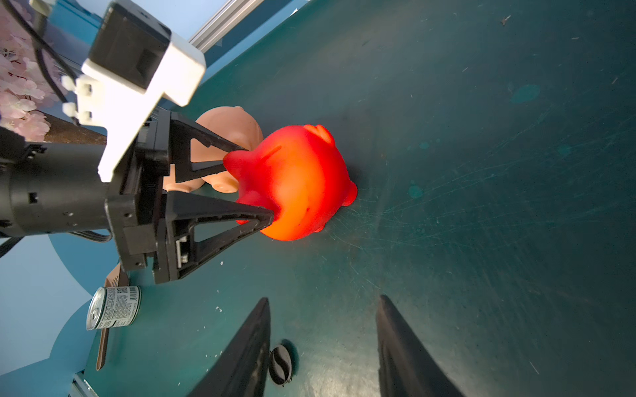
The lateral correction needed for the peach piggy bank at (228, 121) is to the left.
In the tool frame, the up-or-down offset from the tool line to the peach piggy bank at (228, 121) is 24 mm up.
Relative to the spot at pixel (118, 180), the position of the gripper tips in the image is lower.
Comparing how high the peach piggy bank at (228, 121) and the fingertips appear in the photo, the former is higher.
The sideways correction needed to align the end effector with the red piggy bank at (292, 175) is 23 mm left.
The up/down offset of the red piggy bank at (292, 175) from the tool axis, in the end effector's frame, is 8 mm up.
